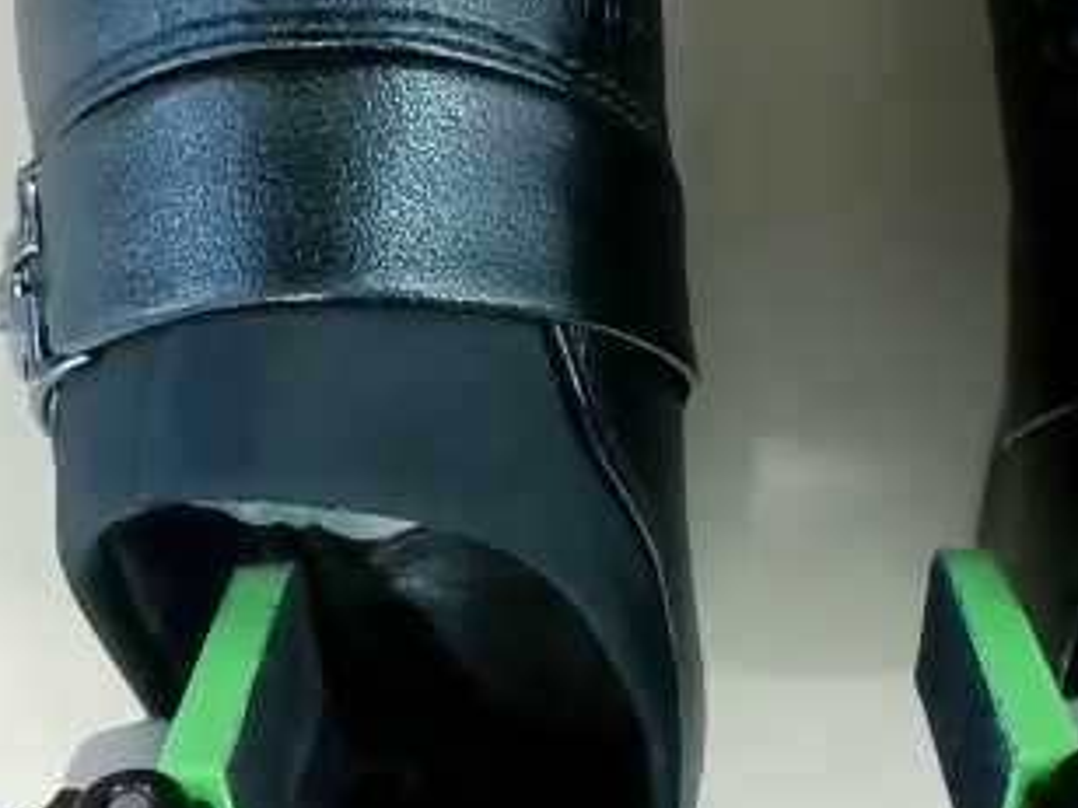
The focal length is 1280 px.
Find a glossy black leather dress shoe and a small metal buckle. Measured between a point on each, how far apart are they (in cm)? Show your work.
Glossy black leather dress shoe: pixel (348, 302), depth ≈ 10.6 cm
Small metal buckle: pixel (15, 299), depth ≈ 12.3 cm
Offset in the image plane ≈ 3.9 cm
Depth offset = 12.3 - 10.6 = 1.7 cm
Straight-line distance = √(offset in the image plane² + depth offset²) = √(3.9² + 1.7²) = 4.3 cm
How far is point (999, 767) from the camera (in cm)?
10.2
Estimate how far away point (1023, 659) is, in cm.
11.2
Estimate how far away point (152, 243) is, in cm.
10.9
